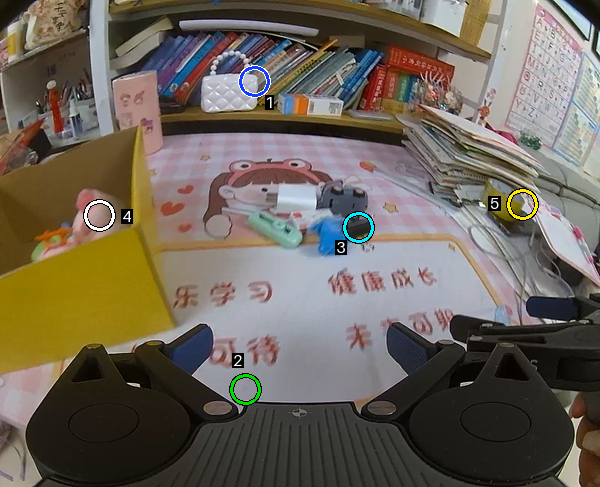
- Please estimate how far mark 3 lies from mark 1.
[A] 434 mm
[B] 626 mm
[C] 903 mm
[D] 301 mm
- A
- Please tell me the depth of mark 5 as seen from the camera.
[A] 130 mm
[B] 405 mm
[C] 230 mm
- B
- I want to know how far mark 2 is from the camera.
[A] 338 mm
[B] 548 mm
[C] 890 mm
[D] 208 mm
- D
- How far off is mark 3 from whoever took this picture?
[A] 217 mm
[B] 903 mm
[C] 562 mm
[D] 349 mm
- D
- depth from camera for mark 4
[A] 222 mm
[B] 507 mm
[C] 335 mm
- A
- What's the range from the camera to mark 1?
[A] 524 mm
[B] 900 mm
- A
